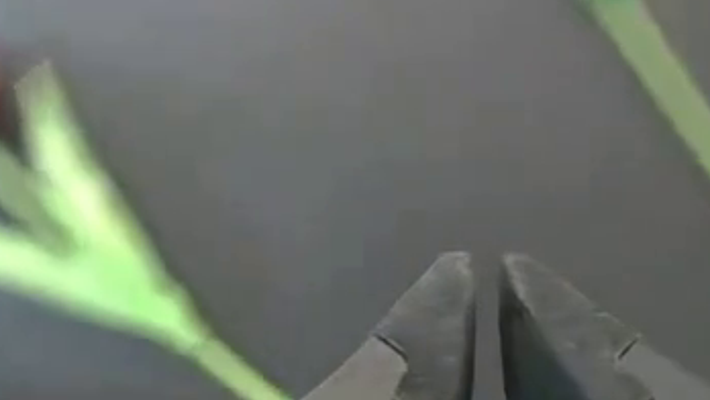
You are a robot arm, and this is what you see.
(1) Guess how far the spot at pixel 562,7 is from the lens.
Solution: Roughly 0.232m from the viewpoint.
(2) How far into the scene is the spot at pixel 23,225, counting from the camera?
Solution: 0.245m.
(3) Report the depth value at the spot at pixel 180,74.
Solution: It's 0.246m away.
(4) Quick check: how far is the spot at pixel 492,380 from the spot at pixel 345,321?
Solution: 0.054m or so.
